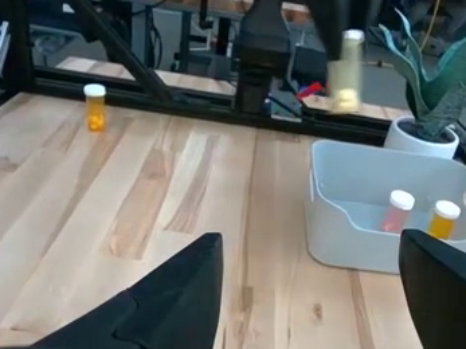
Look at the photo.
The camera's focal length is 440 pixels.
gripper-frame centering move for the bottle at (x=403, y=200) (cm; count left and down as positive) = (-12.2, 13.1)
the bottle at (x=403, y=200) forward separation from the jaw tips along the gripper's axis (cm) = 33.8
